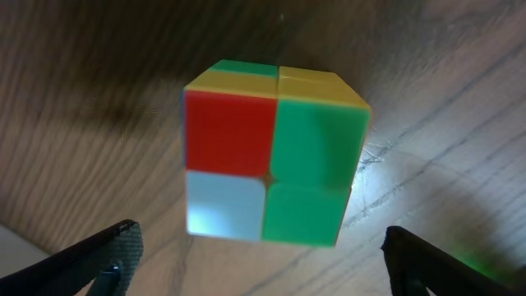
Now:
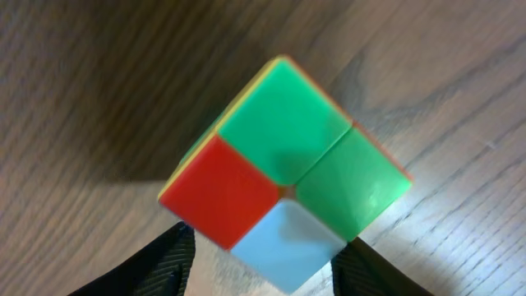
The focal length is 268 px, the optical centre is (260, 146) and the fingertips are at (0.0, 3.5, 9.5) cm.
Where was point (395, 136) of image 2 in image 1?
[459, 49]
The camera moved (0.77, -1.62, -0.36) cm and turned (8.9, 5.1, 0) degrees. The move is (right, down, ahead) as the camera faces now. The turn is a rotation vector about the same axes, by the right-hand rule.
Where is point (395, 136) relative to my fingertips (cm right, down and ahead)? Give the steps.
Match in image 1: (459, 49)
Lens distortion: small
Corrected for the turn = (459, 49) rotated by (-8.9, -5.1, 0) degrees = (417, 98)
Parallax in y = 98 - 136 = -38 px
Pixels from centre = 98 - 146 = -48 px
Depth = (focal length * move down - pixels from centre * move ahead) / parallax = (268 * (-1.62) - (-48) * (-0.36)) / (-38) = (-434.16 - 17.28) / (-38) = -451.44 / (-38) = 11.9 cm
Right of the camera = (x - centre x) * depth / focal length = (395 - 260) * 11.9 / 268 = 6.0 cm
Down from the camera = (y - centre y) * depth / focal length = (136 - 146) * 11.9 / 268 = -0.4 cm
From the fingertips = (right, down, depth) - fingertips = (6.0, -0.4, 11.9) - (0.0, 3.5, 9.5) = (6.0, -3.9, 2.4) cm
Between the fingers? no
